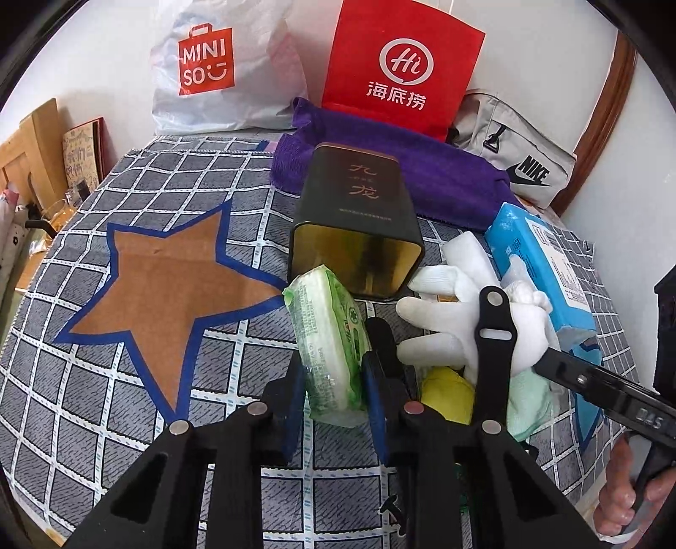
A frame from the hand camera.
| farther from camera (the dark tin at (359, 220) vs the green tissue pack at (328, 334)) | The dark tin. |
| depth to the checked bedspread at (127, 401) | 10.9 centimetres. |
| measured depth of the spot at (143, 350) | 12.9 centimetres. |
